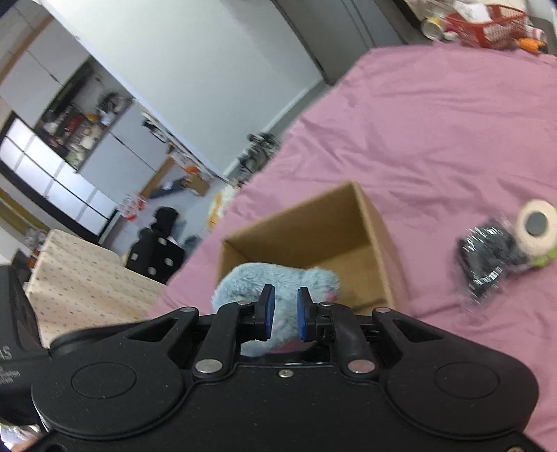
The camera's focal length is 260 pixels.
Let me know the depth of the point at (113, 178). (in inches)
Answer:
76.1 inches
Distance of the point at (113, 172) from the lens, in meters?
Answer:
1.914 meters
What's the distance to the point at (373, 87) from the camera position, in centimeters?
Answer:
40.9 centimeters
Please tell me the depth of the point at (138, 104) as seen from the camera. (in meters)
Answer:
1.246 meters
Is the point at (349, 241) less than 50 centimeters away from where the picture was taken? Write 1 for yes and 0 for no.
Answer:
1
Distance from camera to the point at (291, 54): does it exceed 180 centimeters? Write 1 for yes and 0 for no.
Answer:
0
